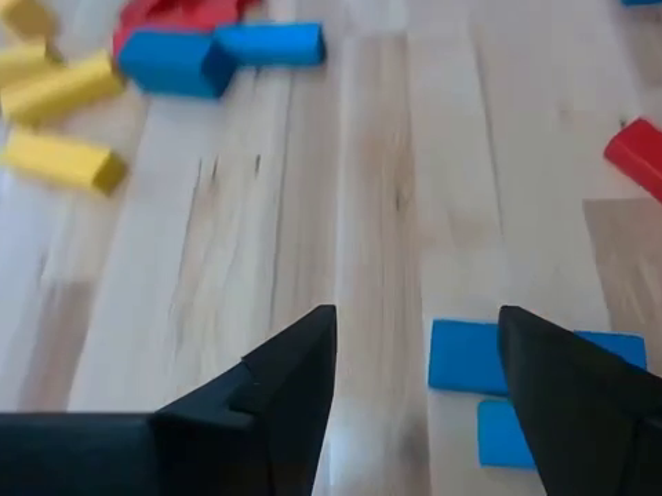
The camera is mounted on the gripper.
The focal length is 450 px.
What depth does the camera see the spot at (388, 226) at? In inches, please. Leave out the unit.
9.4
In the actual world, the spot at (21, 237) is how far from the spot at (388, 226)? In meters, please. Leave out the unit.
0.220
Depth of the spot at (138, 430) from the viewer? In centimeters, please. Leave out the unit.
3.6
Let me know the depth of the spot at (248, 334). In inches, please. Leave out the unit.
9.0
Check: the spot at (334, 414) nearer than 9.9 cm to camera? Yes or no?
no
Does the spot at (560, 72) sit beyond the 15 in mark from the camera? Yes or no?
no
